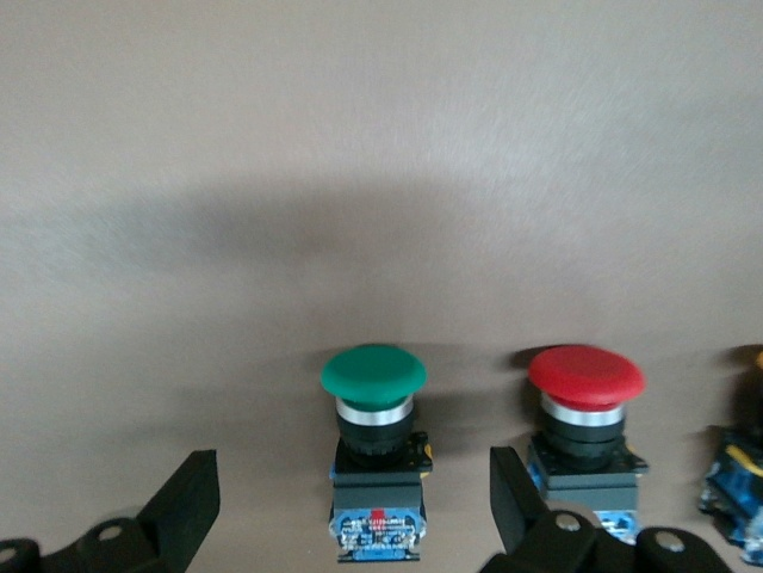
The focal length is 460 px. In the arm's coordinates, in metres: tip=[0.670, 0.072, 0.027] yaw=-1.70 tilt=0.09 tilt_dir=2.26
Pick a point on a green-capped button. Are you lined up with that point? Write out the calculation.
Green-capped button: pixel (376, 448)
Where the gripper would land: (355, 448)
Gap right in the picture ≈ 0.008 m
Gap up in the picture ≈ 0.000 m
Picture right, in the arm's axes = (cos(yaw), sin(yaw)) = (cos(-1.70), sin(-1.70)) = (-0.129, -0.992)
Picture up, in the arm's axes = (-sin(yaw), cos(yaw)) = (0.992, -0.129)
Move = gap right × picture right + gap up × picture up = 0.008 × (-0.129, -0.992) + 0.000 × (0.992, -0.129) = (-0.001, -0.008) m
Target = tip + move = (0.670, 0.072) + (-0.001, -0.008) = (0.669, 0.064) m
Length of the move = √((-0.001)² + (-0.008)²) = 0.008 m
Lined up (within 0.02 m)? 0.008 < 0.02, so yes
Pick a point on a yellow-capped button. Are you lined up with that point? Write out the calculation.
Yellow-capped button: pixel (742, 479)
Where the gripper would land: (355, 448)
Gap right in the picture ≈ 0.146 m
Gap up in the picture ≈ -0.016 m
Picture right, in the arm's axes = (cos(yaw), sin(yaw)) = (cos(-1.70), sin(-1.70)) = (-0.129, -0.992)
Picture up, in the arm's axes = (-sin(yaw), cos(yaw)) = (0.992, -0.129)
Move = gap right × picture right + gap up × picture up = 0.146 × (-0.129, -0.992) + (-0.016) × (0.992, -0.129) = (-0.035, -0.143) m
Target = tip + move = (0.670, 0.072) + (-0.035, -0.143) = (0.635, -0.071) m
Length of the move = √((-0.035)² + (-0.143)²) = 0.147 m
Lined up (within 0.02 m)? 0.147 ≥ 0.02, so no
